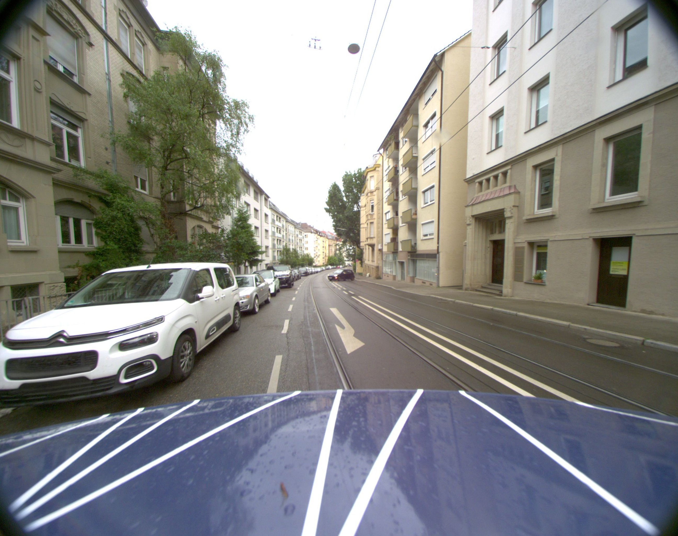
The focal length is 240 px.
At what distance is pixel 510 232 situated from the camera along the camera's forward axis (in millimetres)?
10766

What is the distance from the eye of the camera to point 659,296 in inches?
251

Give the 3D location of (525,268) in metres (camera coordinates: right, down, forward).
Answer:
(7.95, -0.07, 10.24)

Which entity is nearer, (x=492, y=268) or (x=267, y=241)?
(x=492, y=268)

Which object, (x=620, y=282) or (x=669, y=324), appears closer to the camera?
(x=669, y=324)

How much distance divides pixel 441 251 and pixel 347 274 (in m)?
14.5

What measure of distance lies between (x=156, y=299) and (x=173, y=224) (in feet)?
33.3

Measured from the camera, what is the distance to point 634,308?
6871mm

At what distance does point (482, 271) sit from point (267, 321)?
11706 mm

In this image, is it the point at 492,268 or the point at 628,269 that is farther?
the point at 492,268

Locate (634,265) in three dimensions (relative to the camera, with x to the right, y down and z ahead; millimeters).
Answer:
(8477, -142, 6871)

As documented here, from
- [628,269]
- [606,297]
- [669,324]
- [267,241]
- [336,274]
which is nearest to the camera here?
[669,324]

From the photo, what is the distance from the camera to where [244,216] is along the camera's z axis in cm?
2751

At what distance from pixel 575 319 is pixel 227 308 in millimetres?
9479

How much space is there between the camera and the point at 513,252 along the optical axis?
10.7m

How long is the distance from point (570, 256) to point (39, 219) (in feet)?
57.4

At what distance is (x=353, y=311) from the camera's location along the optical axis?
898 centimetres

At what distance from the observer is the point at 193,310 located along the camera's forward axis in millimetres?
3948

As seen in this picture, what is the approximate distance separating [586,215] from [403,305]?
6969 millimetres

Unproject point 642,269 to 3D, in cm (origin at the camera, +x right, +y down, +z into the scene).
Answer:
(851, -4, 671)

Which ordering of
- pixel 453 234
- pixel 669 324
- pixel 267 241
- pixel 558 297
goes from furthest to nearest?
1. pixel 267 241
2. pixel 453 234
3. pixel 558 297
4. pixel 669 324

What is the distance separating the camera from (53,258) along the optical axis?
766cm

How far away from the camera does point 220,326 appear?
5.00 m
